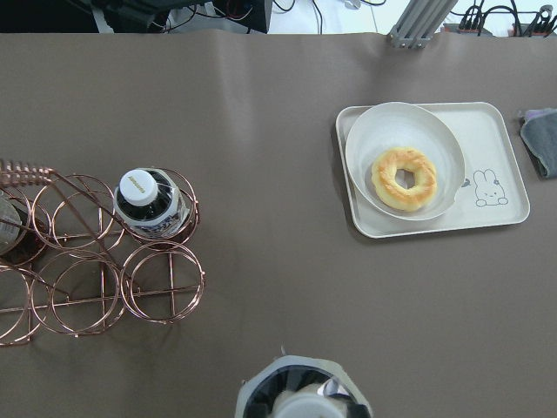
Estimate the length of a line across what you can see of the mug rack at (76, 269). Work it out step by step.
True span ≈ 20.0 cm
Edge pixels: (102, 182), (102, 332)
Apparent span = 332 - 182 = 150 px
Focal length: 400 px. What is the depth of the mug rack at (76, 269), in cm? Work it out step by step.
Depth = focal length × true span / apparent span = 400 × 20.0 / 150 = 53.3 cm
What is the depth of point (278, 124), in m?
0.636
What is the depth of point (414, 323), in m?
0.580
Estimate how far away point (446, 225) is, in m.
0.633
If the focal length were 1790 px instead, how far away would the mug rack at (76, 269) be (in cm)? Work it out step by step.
Depth = focal length × true span / apparent span = 1790 × 20.0 / 150 = 238.7 cm
